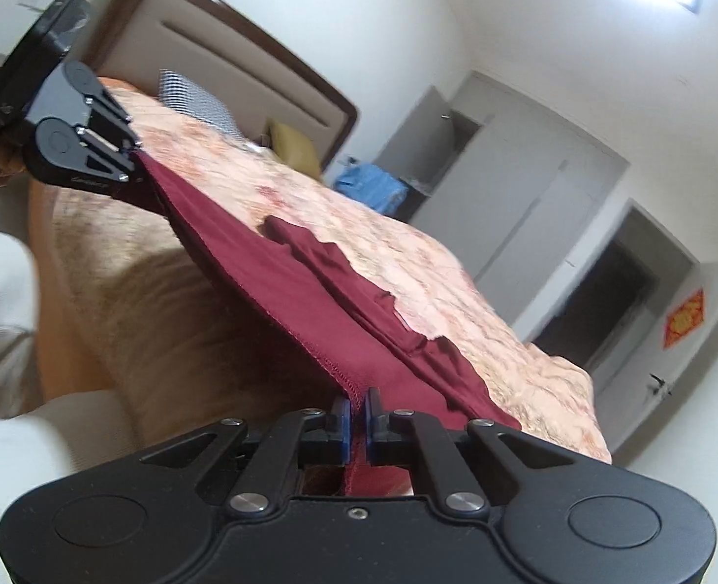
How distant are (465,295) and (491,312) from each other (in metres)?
0.254

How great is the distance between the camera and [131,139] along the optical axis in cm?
24.2

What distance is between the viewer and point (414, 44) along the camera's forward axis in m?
2.496

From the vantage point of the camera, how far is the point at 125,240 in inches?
14.50

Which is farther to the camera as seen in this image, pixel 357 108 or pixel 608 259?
pixel 608 259

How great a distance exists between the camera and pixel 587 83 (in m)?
2.299

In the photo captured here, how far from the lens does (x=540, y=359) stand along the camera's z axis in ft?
4.759

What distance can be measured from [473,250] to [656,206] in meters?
1.765

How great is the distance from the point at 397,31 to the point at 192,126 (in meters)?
2.202

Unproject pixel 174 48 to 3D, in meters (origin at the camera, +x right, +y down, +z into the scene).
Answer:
(-0.847, -1.138, 1.268)

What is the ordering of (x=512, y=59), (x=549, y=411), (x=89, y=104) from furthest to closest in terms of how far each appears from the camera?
1. (x=512, y=59)
2. (x=549, y=411)
3. (x=89, y=104)

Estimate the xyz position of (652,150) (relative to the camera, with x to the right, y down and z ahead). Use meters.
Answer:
(2.585, -1.288, 2.298)

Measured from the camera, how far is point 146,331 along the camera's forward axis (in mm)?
294

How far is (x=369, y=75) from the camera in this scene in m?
2.478

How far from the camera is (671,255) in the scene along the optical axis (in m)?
2.514

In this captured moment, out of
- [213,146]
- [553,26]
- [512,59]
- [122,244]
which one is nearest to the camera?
[122,244]

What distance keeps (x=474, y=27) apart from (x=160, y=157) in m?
3.350

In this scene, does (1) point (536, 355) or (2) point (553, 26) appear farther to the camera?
(2) point (553, 26)

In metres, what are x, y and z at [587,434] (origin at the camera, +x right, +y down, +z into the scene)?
(0.587, 0.357, 0.757)

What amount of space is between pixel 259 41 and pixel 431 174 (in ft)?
8.828

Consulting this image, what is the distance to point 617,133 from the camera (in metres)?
2.472

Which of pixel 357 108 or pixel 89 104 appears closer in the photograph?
pixel 89 104

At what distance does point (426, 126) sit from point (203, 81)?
94.03 inches
